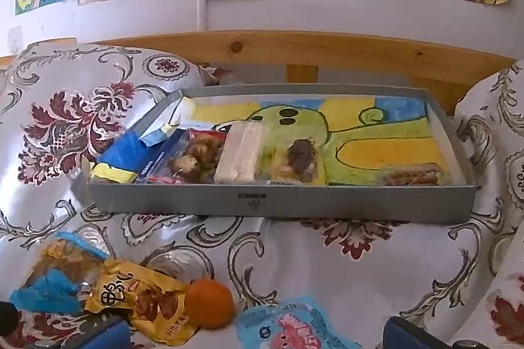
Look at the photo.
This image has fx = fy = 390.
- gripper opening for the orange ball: 3.7 cm
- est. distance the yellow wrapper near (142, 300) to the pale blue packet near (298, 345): 12.7 cm
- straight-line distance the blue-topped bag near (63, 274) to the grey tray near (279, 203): 18.9 cm
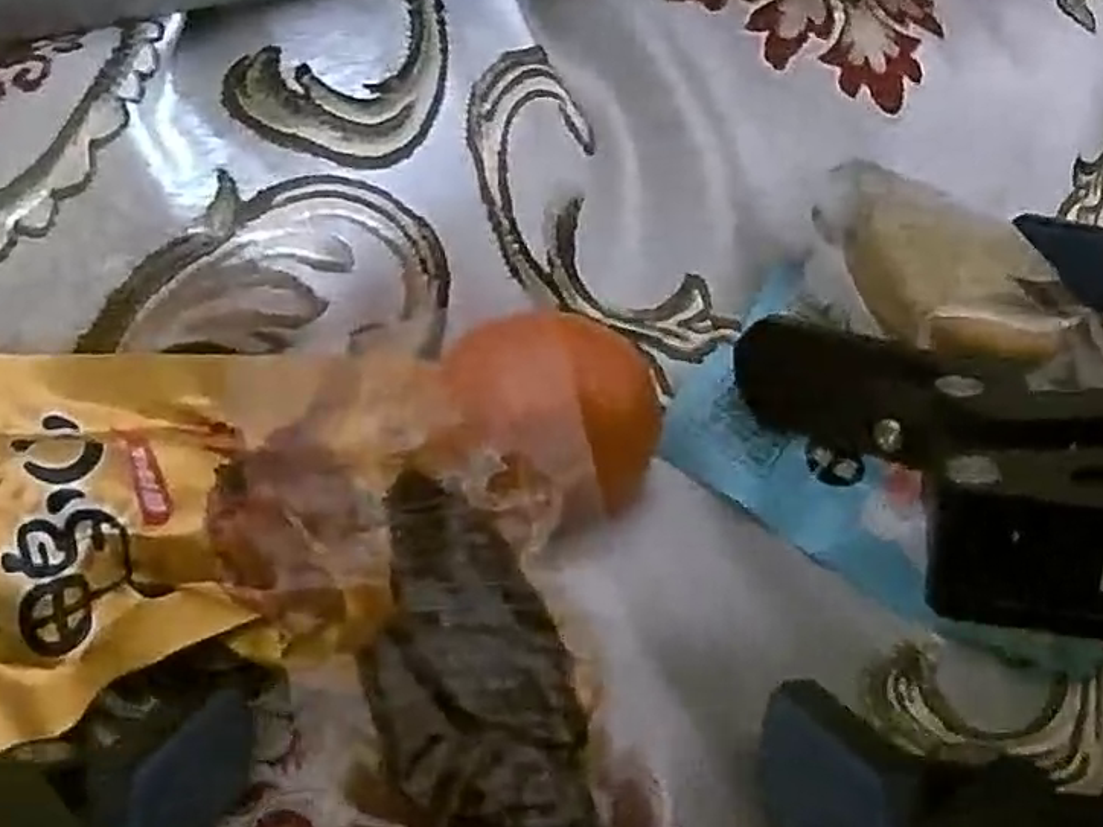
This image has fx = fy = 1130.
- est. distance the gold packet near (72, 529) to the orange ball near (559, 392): 7.4 cm
